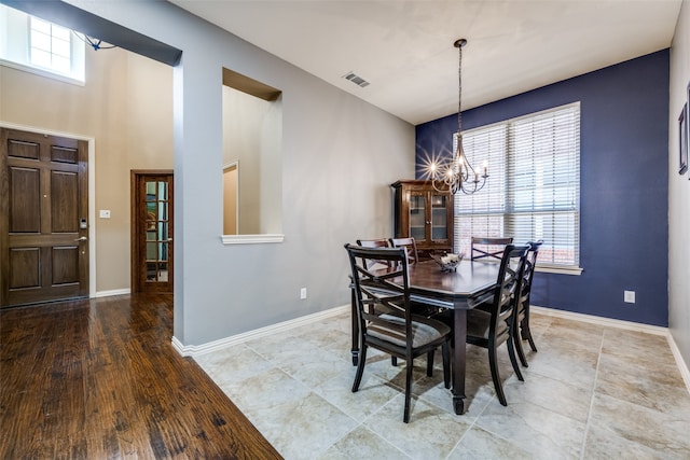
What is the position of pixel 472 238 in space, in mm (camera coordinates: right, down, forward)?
(1458, 98, 3244)

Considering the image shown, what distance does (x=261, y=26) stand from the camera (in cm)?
255

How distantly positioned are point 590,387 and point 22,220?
6288 millimetres

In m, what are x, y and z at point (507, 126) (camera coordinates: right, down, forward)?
(2.23, -1.42, 3.91)

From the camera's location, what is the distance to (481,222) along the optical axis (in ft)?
13.6

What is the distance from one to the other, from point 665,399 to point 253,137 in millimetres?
4352

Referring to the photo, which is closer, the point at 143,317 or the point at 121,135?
the point at 143,317

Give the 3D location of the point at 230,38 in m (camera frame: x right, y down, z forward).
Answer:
(-1.07, -1.78, 2.64)

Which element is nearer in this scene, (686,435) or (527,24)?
(686,435)

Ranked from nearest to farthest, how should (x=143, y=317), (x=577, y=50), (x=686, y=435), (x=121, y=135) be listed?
1. (x=686, y=435)
2. (x=577, y=50)
3. (x=143, y=317)
4. (x=121, y=135)

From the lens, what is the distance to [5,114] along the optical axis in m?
3.62

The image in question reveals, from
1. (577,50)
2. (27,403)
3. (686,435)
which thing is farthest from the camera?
(577,50)

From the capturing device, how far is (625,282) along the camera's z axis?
3.03 m

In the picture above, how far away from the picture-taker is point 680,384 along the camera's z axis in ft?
6.32

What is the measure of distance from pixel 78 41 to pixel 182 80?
11.5ft

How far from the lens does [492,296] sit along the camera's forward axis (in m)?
1.96

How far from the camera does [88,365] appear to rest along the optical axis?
2203 mm

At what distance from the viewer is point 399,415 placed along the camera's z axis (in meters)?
1.62

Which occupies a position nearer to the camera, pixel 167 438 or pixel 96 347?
pixel 167 438

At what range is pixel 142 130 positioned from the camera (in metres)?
4.71

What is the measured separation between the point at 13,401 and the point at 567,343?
4169mm

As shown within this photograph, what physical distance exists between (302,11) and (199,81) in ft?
3.44

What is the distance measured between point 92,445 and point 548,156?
479 cm
